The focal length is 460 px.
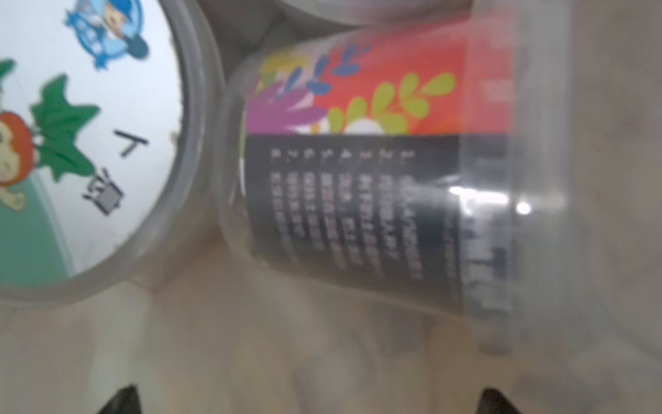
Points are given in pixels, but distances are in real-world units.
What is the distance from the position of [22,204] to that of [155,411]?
115 millimetres

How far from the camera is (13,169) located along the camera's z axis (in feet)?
0.330

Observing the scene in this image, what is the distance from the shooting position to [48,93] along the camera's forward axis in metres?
0.097

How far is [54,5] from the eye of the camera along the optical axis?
9.4 cm

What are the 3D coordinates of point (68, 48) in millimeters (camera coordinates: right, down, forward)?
(-58, -33, 96)

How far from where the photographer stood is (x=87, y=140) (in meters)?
0.099

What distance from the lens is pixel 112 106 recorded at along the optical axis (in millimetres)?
97

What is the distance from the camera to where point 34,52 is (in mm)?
96

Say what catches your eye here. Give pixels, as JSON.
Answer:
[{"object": "small clear seed tub", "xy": [385, 169]}]

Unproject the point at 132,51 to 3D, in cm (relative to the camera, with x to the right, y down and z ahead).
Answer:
(-4.3, -3.1, 9.5)

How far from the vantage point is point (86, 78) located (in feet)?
0.317

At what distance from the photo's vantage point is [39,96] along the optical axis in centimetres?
9.7
